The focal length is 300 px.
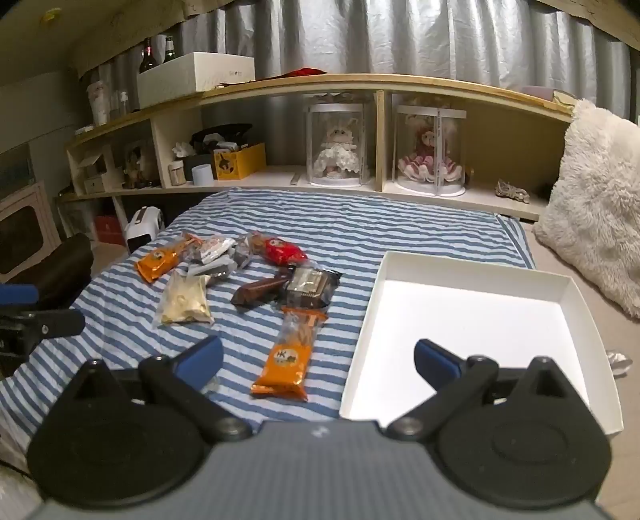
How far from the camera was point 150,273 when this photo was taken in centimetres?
44.4

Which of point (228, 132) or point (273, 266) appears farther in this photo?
point (228, 132)

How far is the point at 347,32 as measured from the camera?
0.740m

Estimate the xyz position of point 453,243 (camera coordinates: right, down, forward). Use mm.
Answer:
(248, -53, 515)

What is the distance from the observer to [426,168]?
2.189ft

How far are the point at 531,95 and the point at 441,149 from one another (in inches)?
12.60

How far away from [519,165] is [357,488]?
1.015m

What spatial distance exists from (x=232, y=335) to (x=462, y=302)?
328mm

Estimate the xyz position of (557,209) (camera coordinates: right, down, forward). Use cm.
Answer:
(50.5, -13.4, 47.4)

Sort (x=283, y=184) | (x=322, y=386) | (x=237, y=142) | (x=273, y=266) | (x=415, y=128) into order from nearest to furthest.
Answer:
(x=322, y=386), (x=273, y=266), (x=415, y=128), (x=283, y=184), (x=237, y=142)

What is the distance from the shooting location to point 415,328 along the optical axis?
374 millimetres

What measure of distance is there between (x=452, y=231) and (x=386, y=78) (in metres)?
0.361

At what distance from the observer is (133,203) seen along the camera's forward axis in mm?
1011

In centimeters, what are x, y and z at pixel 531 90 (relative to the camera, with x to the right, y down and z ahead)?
(54.1, -46.4, 50.7)

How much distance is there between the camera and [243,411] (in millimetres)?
283

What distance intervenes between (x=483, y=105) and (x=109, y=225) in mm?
1549

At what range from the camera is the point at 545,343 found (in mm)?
318

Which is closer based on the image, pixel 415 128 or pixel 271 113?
pixel 415 128

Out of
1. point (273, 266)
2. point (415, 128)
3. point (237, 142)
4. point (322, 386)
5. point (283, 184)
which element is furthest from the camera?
point (237, 142)

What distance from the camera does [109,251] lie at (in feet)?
3.620

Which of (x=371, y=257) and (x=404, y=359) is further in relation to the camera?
(x=371, y=257)

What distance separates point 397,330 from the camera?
0.375m

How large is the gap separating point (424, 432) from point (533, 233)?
71.4 centimetres
